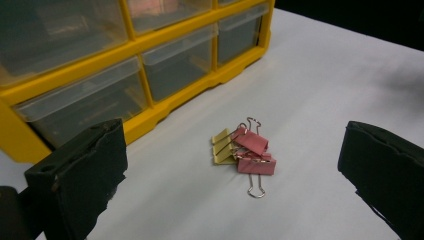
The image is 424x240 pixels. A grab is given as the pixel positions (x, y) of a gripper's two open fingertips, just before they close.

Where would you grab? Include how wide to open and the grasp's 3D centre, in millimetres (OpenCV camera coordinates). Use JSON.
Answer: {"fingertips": [[229, 176], [230, 129]], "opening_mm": 70, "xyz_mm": [22, 38, 266]}

